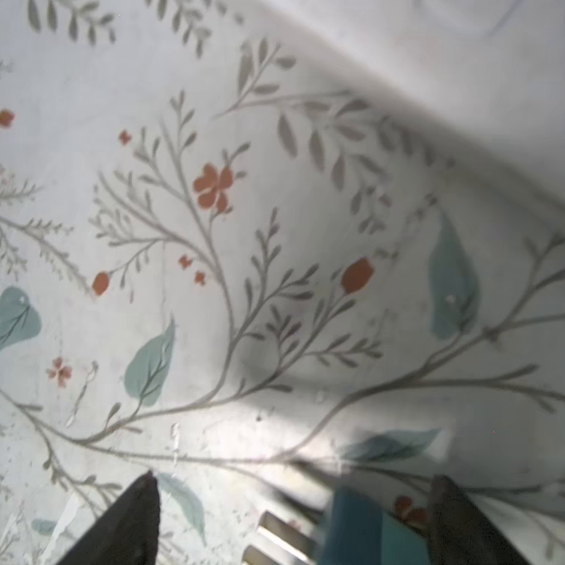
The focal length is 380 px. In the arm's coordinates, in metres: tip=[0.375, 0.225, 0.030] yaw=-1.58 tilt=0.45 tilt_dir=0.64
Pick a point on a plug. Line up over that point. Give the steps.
Plug: pixel (356, 558)
Spot straight below the gripper: (307, 452)
Error right in the image ≈ 0.017 m
Error up in the image ≈ -0.011 m
Image right, in the arm's axes = (cos(yaw), sin(yaw)) = (cos(-1.58), sin(-1.58)) = (-0.009, -1.000)
Image up, in the arm's axes = (-sin(yaw), cos(yaw)) = (1.000, -0.009)
Move = error right · image right + error up · image up = 0.017 · (-0.009, -1.000) + (-0.011) · (1.000, -0.009) = (-0.011, -0.017) m
New position = tip + move = (0.375, 0.225) + (-0.011, -0.017) = (0.364, 0.208) m
Distance to move = √((-0.011)² + (-0.017)²) = 0.02025 m
Lined up to begin with (within 0.02 m)? 0.02025 ≥ 0.02, so no
